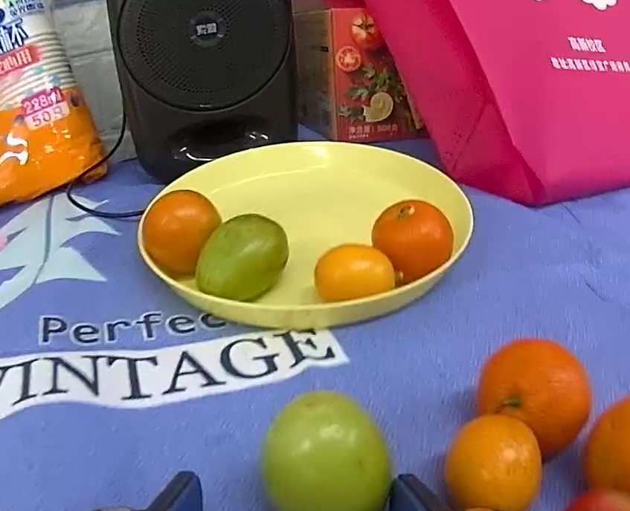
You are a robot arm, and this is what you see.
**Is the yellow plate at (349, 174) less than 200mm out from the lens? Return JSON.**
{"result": false}

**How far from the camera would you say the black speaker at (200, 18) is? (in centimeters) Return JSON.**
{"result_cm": 34.9}

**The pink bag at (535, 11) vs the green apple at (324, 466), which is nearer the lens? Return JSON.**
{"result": "green apple"}

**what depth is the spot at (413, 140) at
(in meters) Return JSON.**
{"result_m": 0.452}

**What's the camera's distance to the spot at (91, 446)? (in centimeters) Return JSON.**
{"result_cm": 17.6}

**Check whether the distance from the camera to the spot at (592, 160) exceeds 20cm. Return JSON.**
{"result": true}

